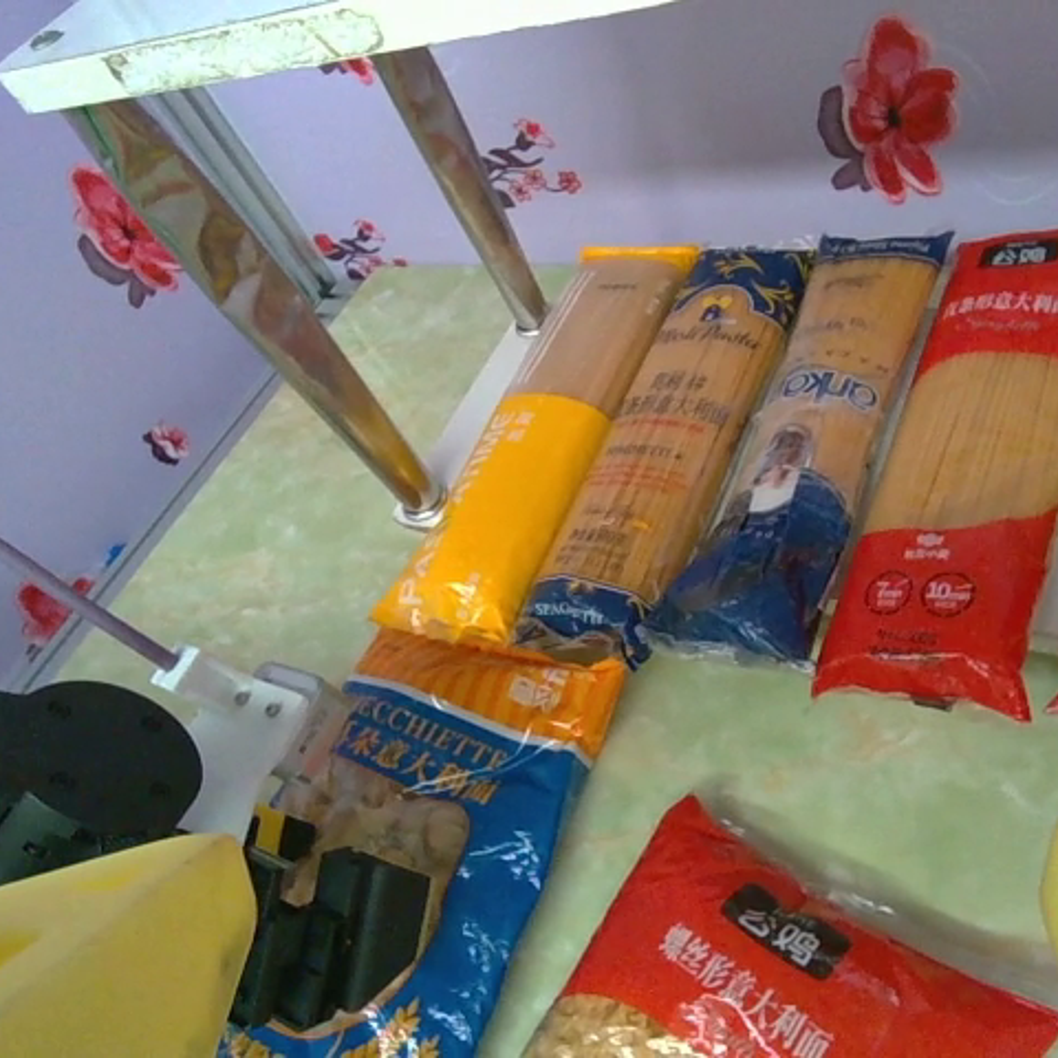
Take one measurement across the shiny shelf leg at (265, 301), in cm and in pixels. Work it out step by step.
Real size ≈ 3.4 cm
Endpoints: (236, 326), (292, 280)
Apparent size = √((292 − 236)² + (326 − 280)²) = 72 px
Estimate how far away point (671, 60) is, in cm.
56.0
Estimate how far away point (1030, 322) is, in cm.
41.6
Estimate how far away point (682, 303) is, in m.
0.518
